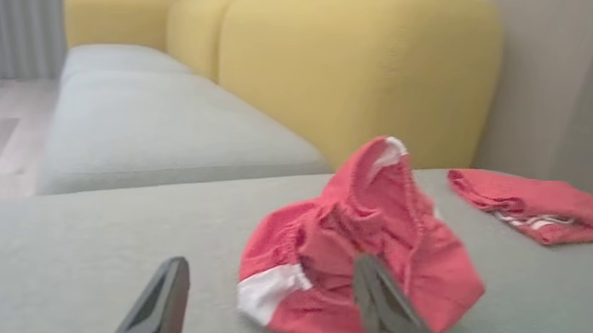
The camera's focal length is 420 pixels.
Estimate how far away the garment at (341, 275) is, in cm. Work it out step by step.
True size ≈ 15.5 cm
Edge pixels: (261, 323), (437, 218)
Size in pixels = √((437 − 261)² + (323 − 218)²) = 205 px
Depth = focal length × true size ÷ size in pixels = 420 × 15.5 ÷ 205 = 31.8 cm
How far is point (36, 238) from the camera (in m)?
0.404
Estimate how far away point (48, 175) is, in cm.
71.0
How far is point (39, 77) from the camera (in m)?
3.285
